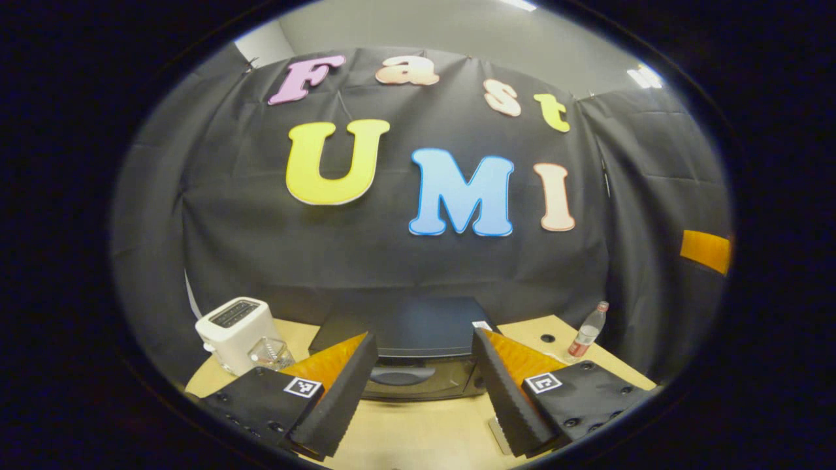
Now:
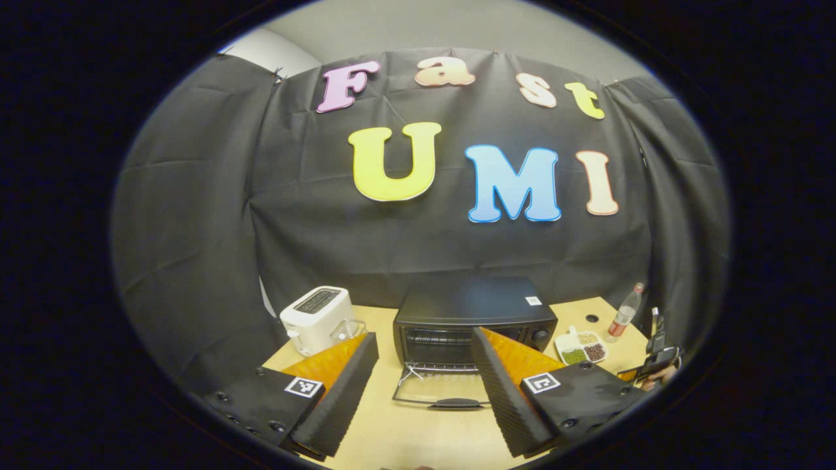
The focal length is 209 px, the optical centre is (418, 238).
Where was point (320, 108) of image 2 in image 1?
[271, 100]
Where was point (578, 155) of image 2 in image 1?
[536, 167]
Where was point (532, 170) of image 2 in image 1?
[484, 180]
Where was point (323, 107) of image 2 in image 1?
[275, 99]
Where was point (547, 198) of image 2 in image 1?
[498, 210]
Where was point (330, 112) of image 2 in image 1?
[280, 104]
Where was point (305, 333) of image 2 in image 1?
[221, 349]
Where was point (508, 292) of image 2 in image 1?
[451, 311]
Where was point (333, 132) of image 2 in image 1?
[277, 125]
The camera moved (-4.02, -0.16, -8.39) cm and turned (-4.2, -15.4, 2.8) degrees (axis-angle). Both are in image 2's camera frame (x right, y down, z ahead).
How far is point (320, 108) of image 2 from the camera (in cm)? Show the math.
Match in image 1: (271, 100)
Lens distortion: too large to triangulate
Depth ≈ 66.9 cm
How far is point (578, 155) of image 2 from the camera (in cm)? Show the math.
Match in image 1: (536, 167)
Lens distortion: too large to triangulate
Depth ≈ 59.1 cm
